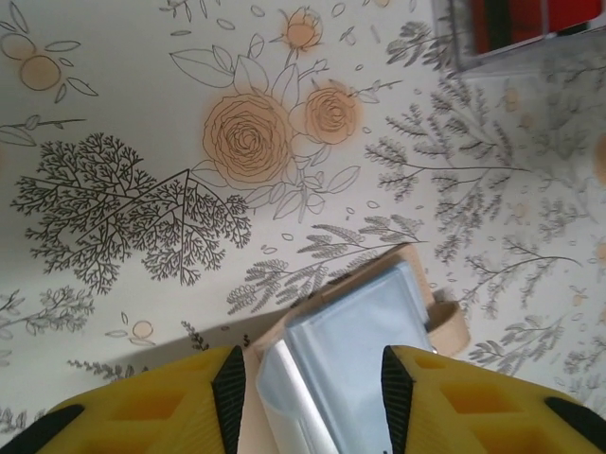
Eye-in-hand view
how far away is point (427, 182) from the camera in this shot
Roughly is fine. approx. 0.20 m
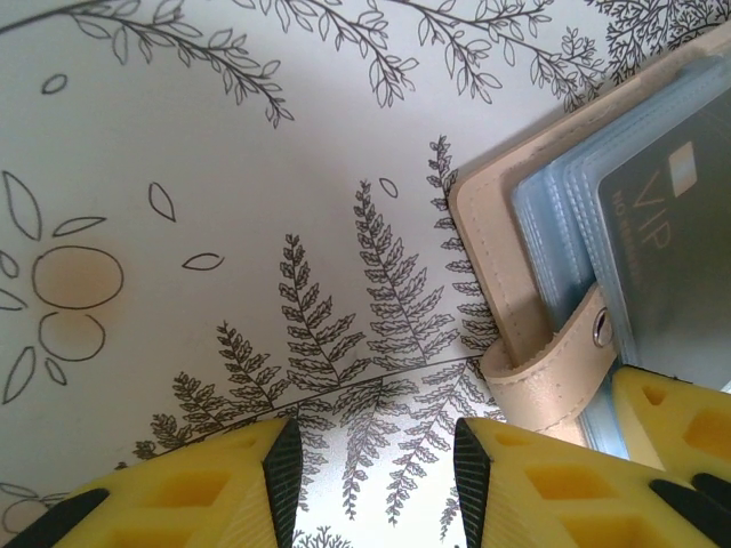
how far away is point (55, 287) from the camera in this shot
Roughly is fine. approx. 0.07 m
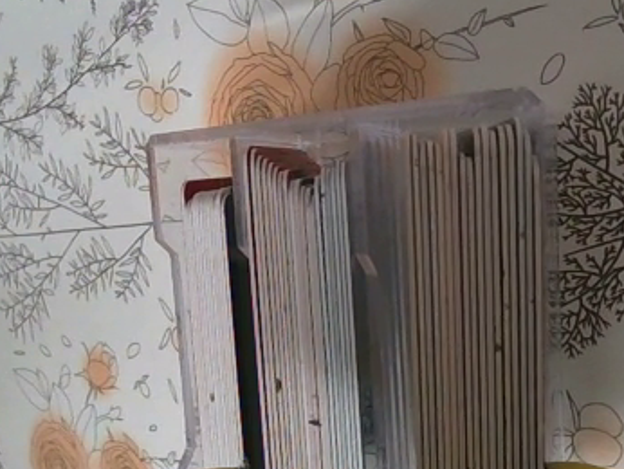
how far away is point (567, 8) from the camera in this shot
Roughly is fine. approx. 0.14 m
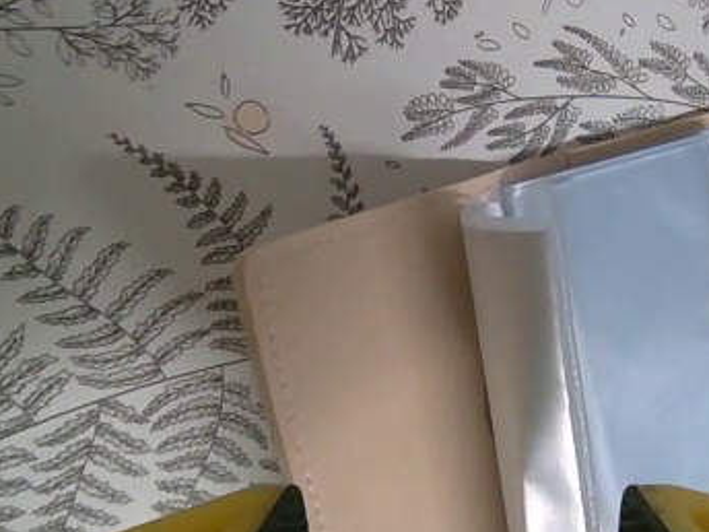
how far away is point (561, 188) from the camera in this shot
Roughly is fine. approx. 0.19 m
